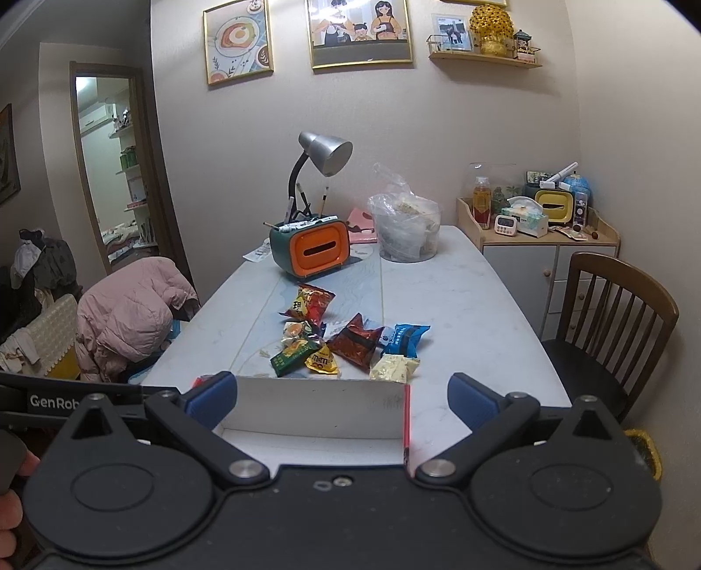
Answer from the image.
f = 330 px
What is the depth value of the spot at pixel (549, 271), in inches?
38.6 inches

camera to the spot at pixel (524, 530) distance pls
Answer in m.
0.036 meters

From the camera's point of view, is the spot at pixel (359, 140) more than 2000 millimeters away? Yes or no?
No

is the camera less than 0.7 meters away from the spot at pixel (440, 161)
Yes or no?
No

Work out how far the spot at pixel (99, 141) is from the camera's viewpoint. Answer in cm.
256.9 centimeters

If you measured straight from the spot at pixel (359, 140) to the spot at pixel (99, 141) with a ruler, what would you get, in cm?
336.3 centimeters

